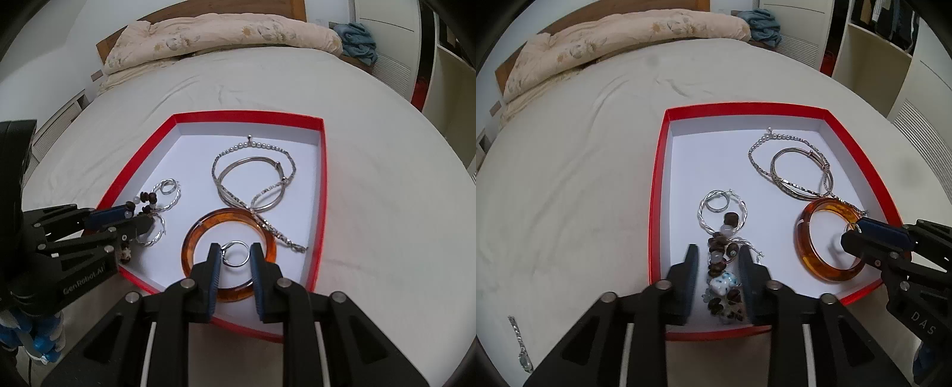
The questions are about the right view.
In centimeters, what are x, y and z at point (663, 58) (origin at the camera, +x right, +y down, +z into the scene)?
(-18.6, -49.1, 46.2)

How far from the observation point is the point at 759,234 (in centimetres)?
14.0

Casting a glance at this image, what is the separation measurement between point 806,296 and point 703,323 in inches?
2.82

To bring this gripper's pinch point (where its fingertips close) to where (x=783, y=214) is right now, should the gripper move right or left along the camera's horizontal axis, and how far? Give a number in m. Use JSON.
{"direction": "right", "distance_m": 0.055}

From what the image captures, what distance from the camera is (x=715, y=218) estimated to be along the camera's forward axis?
0.147 m

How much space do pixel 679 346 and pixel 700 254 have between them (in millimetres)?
72

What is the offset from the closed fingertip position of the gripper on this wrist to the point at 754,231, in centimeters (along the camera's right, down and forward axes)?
(2.9, -1.3, 1.1)

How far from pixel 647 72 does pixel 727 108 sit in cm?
37.4

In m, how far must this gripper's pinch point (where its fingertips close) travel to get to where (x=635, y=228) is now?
0.072

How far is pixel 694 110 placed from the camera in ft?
0.590

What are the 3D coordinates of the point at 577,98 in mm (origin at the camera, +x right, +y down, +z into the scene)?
(-379, -278, 325)

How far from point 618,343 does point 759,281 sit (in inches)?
2.84

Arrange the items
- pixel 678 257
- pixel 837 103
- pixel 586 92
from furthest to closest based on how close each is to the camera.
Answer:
1. pixel 586 92
2. pixel 837 103
3. pixel 678 257

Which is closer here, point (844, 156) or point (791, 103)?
point (844, 156)

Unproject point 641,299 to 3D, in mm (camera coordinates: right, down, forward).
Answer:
(-33, 41, 65)

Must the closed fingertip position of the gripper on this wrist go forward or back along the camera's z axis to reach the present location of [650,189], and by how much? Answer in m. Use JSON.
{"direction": "forward", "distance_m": 0.034}

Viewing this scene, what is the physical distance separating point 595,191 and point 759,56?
672 millimetres

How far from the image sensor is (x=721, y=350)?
9.5cm

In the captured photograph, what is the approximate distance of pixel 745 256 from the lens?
4.10 inches

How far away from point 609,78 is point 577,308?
0.581 meters

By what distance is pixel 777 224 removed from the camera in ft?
0.472

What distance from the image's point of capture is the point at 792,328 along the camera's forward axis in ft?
0.168

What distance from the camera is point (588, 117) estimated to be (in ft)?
0.831

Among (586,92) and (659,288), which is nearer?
(659,288)

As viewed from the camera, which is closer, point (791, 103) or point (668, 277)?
point (668, 277)

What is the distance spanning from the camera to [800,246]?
130 mm

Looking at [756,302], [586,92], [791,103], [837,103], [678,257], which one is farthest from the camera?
[586,92]
